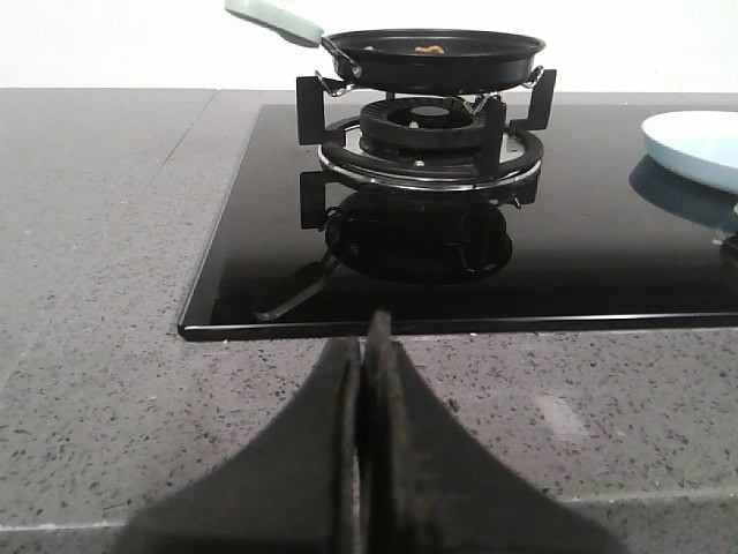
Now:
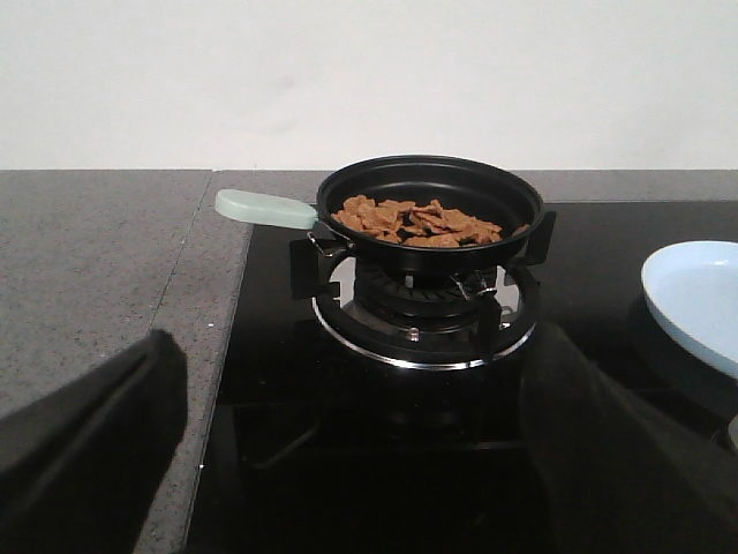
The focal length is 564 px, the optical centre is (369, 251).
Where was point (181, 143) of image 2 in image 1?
[187, 60]
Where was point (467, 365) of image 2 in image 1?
[473, 187]
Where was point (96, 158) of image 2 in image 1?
[103, 75]
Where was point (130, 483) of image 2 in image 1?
on the gripper
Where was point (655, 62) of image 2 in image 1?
out of view
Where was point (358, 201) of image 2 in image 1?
hidden
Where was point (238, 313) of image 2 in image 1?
[245, 163]
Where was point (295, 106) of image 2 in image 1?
hidden
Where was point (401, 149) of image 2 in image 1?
hidden
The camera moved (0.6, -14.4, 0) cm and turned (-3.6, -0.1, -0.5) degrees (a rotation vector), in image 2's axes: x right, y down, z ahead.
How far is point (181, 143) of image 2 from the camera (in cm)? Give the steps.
Match in image 1: (187, 60)
Lens distortion: small
With the camera's turn undone = (187, 60) rotated by (3.6, 0.1, 0.5) degrees = (186, 18)
Parallax in y = 18 - 143 = -125 px
Pixels from centre = 18 - 251 = -233 px
Depth = (focal length × move down - pixels from centre × move ahead) / parallax = (564 × (-14.4) - (-233) × 0) / (-125) = (-8121.6 - 0) / (-125) = -8121.6 / (-125) = 65.0 cm
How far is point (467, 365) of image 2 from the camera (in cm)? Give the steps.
Match in image 1: (473, 187)
Lens distortion: small
With the camera's turn undone = (473, 187) rotated by (3.6, 0.1, 0.5) degrees = (476, 152)
Parallax in y = 152 - 365 = -213 px
Pixels from centre = 152 - 251 = -99 px
Depth = (focal length × move down - pixels from centre × move ahead) / parallax = (564 × (-14.4) - (-99) × 0) / (-213) = (-8121.6 - 0) / (-213) = -8121.6 / (-213) = 38.1 cm
